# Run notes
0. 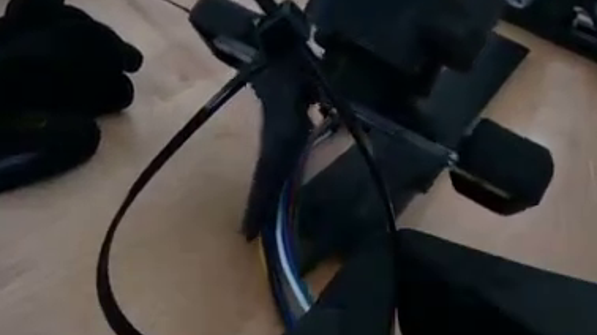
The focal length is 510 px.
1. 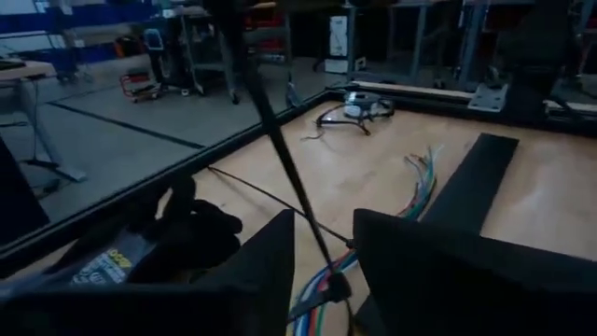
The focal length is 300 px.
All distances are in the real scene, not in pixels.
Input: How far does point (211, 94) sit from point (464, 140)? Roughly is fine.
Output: Looks like 3724 mm.
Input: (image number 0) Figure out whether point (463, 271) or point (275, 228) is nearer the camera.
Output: The closer one is point (463, 271).
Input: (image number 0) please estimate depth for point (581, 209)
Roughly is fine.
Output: 340 mm from the camera.
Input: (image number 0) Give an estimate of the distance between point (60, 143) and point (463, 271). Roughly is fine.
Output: Approximately 233 mm.
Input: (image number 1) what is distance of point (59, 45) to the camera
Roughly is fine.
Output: 3860 mm or so.
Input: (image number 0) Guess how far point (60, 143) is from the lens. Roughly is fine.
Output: I'd say 261 mm.
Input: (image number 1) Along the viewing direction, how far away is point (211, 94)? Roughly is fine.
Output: The depth is 3801 mm.
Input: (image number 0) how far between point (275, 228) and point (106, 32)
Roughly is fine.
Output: roughly 146 mm
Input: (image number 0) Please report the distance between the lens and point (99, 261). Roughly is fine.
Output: Its depth is about 225 mm.
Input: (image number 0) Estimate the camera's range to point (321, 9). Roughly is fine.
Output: I'd estimate 211 mm.
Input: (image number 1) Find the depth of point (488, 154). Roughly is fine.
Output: The camera is 405 mm from point (488, 154).
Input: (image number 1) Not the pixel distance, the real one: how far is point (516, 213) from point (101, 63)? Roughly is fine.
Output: I'd say 5035 mm.
